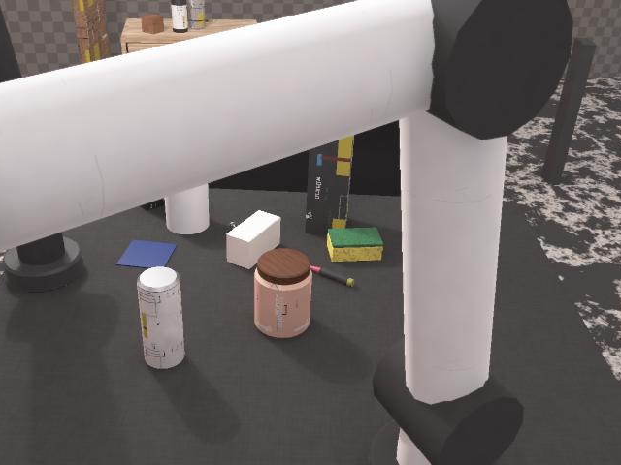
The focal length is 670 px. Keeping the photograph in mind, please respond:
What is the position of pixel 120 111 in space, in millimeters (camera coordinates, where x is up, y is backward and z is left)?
(60, -331, 94)

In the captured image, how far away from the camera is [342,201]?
3.825 feet

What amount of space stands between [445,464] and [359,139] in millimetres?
1023

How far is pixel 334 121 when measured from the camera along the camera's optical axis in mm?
398

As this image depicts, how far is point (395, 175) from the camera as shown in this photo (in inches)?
63.36

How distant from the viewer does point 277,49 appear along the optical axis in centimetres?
37.3

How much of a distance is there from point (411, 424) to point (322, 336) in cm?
31.7

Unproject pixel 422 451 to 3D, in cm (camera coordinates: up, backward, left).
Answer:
(-21.6, -65.6, -11.0)

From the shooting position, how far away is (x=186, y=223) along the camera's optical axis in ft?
3.85

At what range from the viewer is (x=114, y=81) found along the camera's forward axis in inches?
13.26

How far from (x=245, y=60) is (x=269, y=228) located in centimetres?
76.0

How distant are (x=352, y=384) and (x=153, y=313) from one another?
274 millimetres

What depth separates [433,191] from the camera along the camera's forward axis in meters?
0.50

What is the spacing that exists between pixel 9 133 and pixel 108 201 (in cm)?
5.8

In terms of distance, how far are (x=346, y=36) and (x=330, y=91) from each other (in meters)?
0.04

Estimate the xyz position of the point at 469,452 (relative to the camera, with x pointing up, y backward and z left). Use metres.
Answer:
(-0.214, -0.649, -0.154)

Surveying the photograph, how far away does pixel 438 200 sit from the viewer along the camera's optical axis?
0.51 m

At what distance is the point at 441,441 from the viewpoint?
2.040 feet
